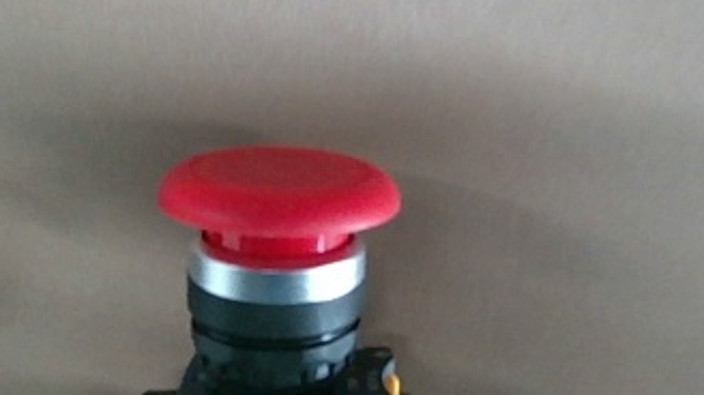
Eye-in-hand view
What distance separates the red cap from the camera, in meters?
About 0.132 m.
